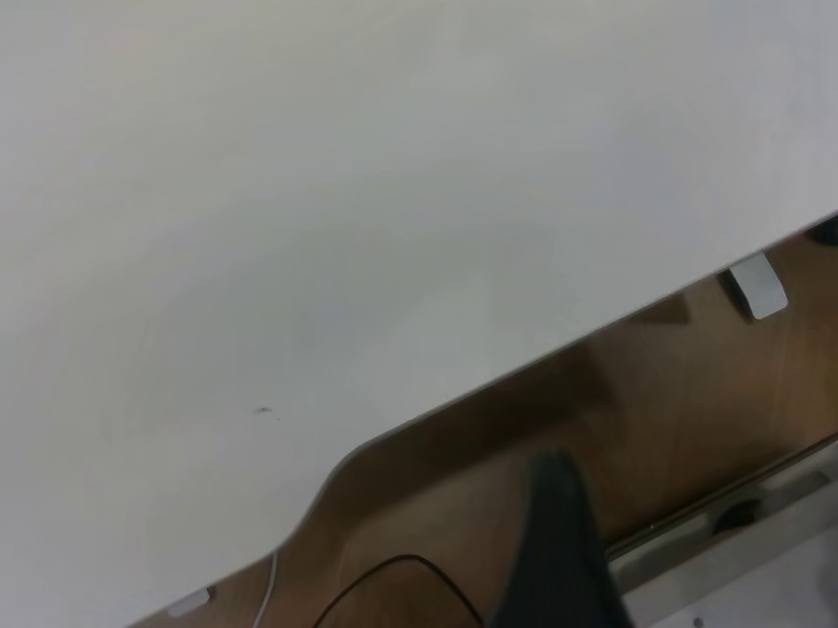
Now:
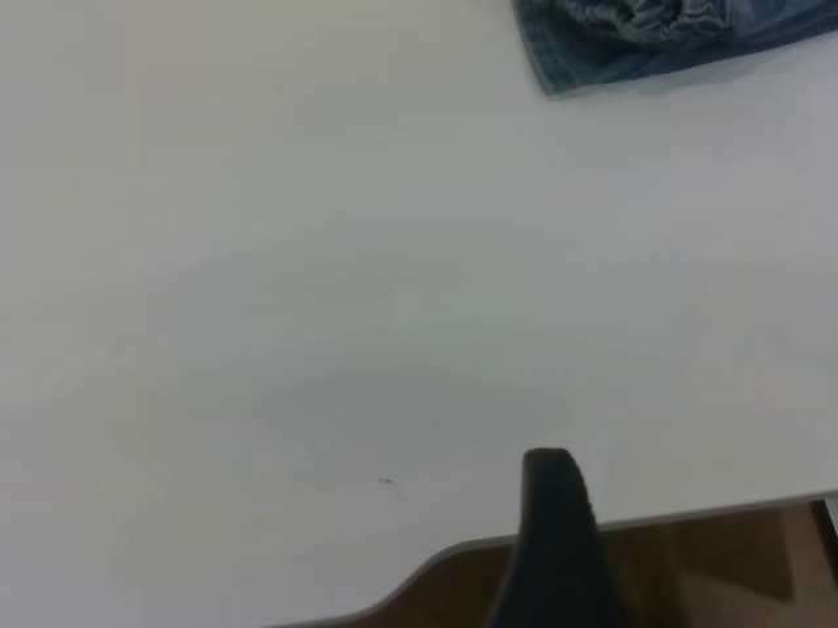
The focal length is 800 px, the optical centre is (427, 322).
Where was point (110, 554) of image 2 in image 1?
[18, 598]
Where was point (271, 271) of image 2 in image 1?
[75, 236]
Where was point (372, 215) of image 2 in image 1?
[168, 136]
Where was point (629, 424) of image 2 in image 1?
[506, 294]
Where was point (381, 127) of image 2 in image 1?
[142, 24]
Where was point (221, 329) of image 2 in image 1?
[43, 320]
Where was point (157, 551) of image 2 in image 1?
[67, 579]
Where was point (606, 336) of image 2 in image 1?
[460, 207]
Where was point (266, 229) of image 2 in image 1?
[51, 188]
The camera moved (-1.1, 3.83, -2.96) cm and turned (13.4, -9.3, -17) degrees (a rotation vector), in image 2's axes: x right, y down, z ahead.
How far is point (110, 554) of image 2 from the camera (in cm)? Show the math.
In image 1: (18, 598)
Lens distortion: small
Without the rotation = (18, 598) rotated by (-13.4, 9.3, 17) degrees = (51, 673)
Parallax in y = 673 - 554 = 119 px
Pixels from centre = 673 - 322 = 351 px
Depth = (focal length · move down - pixels from centre · move ahead) / parallax = (800 · 3.83 - 351 · (-2.96)) / 119 = (3064 - (-1038.96)) / 119 = 4102.96 / 119 = 34.5 cm
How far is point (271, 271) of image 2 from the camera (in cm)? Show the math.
In image 1: (75, 236)
Lens distortion: small
Without the rotation = (75, 236) rotated by (-13.4, 9.3, 17) degrees = (233, 346)
Parallax in y = 346 - 271 = 75 px
Pixels from centre = 346 - 322 = 24 px
Depth = (focal length · move down - pixels from centre · move ahead) / parallax = (800 · 3.83 - 24 · (-2.96)) / 75 = (3064 - (-71.04)) / 75 = 3135.04 / 75 = 41.8 cm
